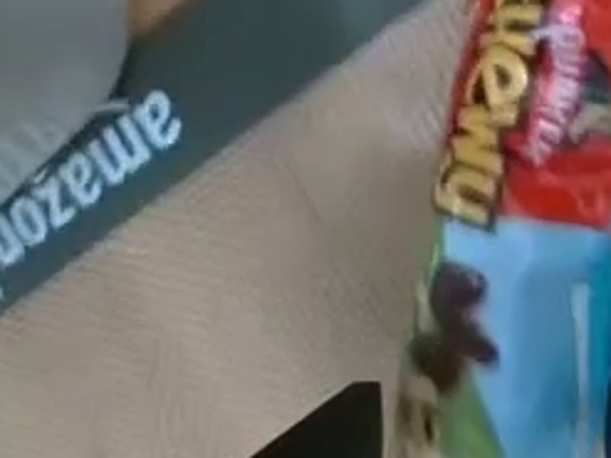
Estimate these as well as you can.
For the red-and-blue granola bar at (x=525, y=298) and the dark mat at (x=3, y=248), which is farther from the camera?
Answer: The dark mat
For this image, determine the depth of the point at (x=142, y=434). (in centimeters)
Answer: 16.3 centimeters
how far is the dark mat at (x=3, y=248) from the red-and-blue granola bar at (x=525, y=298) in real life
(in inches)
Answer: 4.3 inches
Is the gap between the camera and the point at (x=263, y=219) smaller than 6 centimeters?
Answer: No
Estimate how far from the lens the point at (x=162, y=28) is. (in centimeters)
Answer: 14.6 centimeters
